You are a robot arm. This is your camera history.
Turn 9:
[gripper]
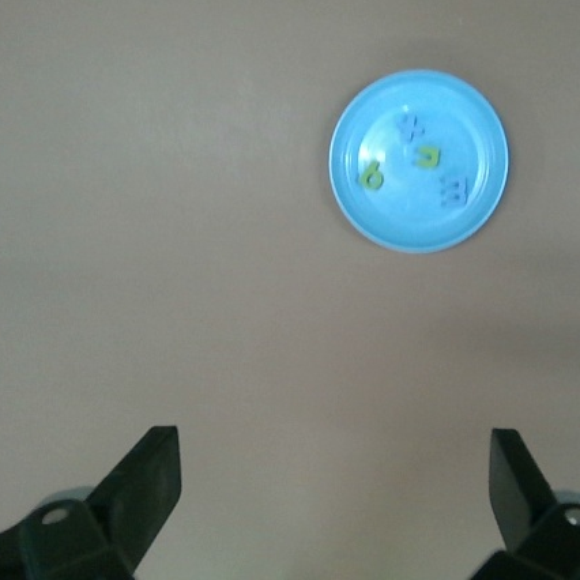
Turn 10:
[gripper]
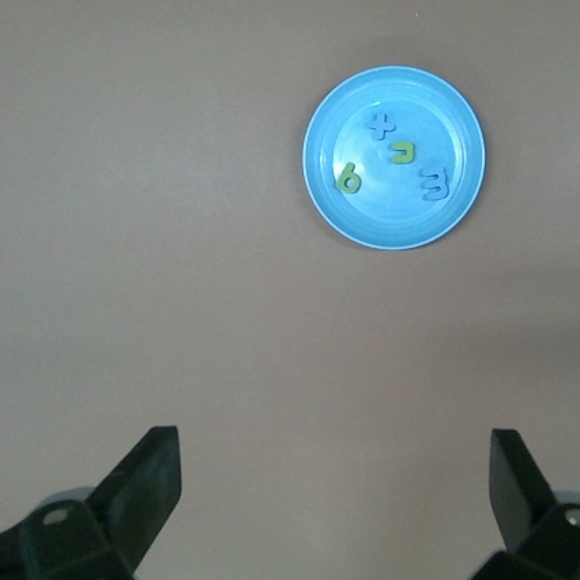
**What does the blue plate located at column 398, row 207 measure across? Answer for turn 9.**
20.1 centimeters

